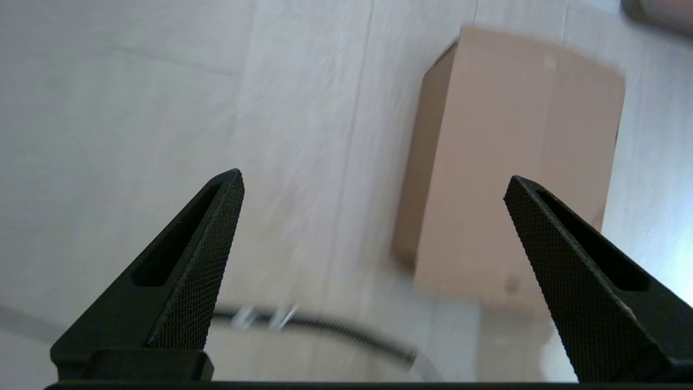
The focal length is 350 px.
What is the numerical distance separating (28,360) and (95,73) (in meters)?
0.464

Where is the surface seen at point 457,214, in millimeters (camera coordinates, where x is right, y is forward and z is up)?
(165, 524, -23)

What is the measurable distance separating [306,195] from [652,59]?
80.6cm

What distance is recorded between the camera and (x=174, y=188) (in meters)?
0.586

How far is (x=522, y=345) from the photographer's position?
2.216ft

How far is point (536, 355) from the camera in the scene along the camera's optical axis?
0.679m

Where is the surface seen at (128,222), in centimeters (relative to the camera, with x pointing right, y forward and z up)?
(-35.8, 57.2, -3.7)

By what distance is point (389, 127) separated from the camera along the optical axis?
65.2cm

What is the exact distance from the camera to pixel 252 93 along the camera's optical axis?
2.006 feet

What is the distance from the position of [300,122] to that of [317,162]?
0.255ft

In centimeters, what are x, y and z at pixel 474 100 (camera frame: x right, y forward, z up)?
(19.5, 54.0, 15.2)

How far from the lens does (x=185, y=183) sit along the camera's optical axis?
589 mm

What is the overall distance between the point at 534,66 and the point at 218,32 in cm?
52.8

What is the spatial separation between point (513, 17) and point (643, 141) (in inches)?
15.25

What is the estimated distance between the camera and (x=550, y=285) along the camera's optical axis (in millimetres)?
104

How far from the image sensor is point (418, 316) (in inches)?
25.42

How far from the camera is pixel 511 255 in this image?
532 mm

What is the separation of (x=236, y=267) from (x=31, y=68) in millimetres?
453
